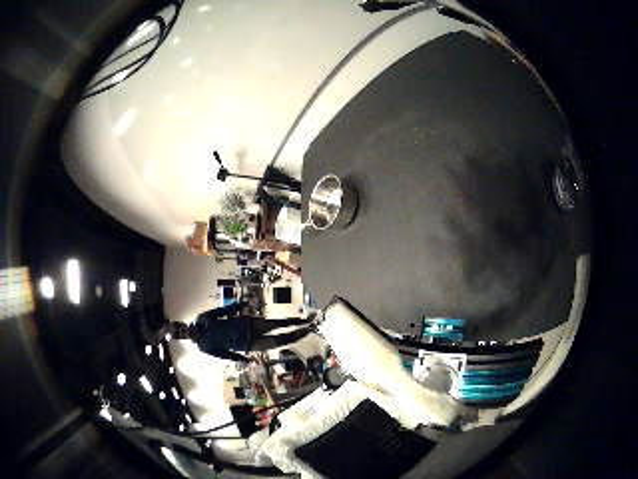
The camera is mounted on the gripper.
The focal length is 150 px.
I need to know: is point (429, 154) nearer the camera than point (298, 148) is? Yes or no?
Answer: yes
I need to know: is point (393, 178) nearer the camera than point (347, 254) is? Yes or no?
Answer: yes
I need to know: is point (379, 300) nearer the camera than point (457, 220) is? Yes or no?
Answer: no
